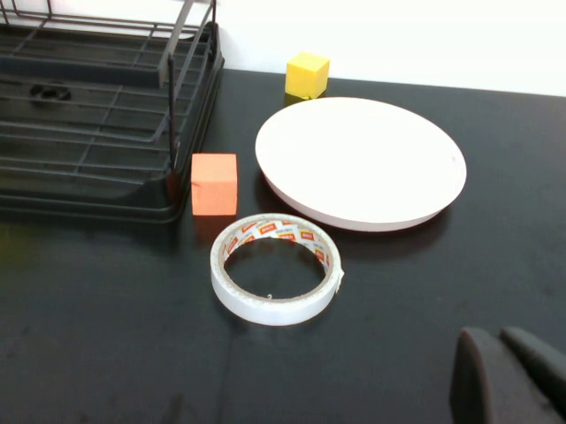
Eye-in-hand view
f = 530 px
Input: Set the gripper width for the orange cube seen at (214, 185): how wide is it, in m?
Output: 0.036 metres.
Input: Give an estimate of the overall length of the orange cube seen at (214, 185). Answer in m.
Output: 0.052 metres.
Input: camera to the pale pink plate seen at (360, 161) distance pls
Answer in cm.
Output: 52.2 centimetres.
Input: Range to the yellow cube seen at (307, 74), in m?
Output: 0.592 metres.
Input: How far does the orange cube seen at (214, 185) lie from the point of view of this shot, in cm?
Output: 42.3 centimetres.
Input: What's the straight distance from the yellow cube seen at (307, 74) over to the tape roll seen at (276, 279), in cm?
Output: 28.5 centimetres.
